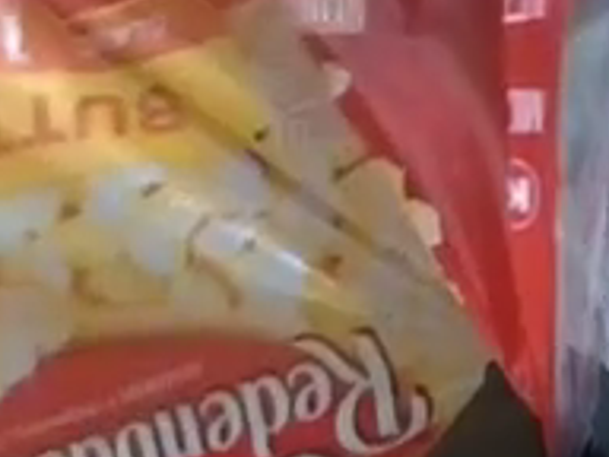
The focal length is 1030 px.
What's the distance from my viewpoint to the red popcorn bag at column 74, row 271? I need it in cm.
11.6 centimeters

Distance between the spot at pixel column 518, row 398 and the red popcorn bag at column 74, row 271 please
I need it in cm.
5.2 centimeters

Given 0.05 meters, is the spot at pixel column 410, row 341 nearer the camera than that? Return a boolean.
false

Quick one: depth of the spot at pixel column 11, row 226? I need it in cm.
11.7 centimeters

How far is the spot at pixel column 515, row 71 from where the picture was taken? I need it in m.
0.097 meters

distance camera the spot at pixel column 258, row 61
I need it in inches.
4.5 inches

